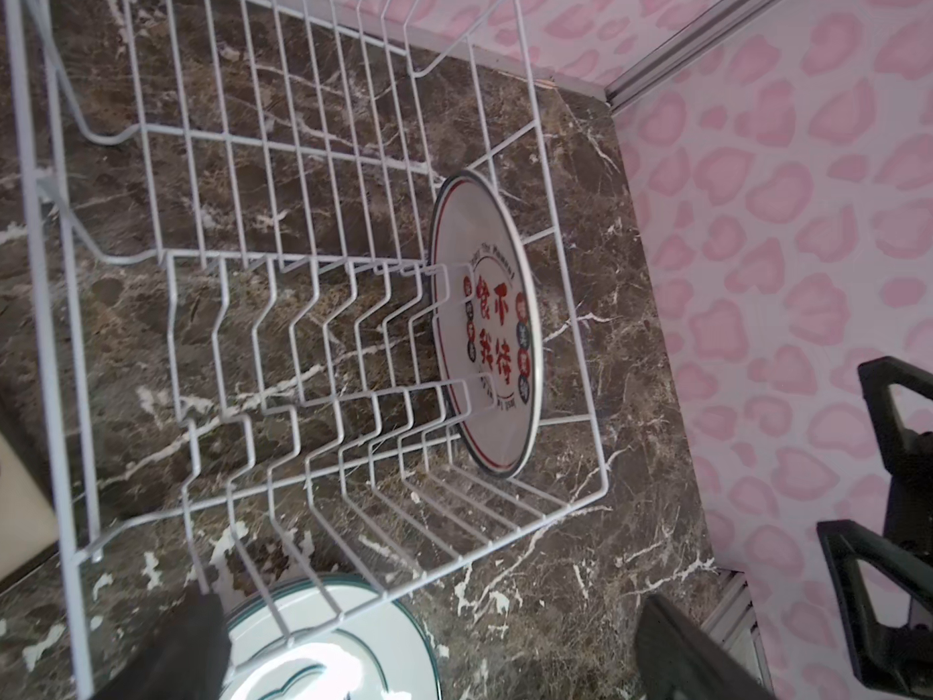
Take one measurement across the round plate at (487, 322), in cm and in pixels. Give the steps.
True span: about 18.7 cm
Opposite edges: (475, 173), (500, 476)
Span in the image = sqrt((500 - 475)^2 + (476 - 173)^2) = 304 px
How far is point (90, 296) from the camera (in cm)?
27.6
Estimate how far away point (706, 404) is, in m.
0.714
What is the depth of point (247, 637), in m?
0.278
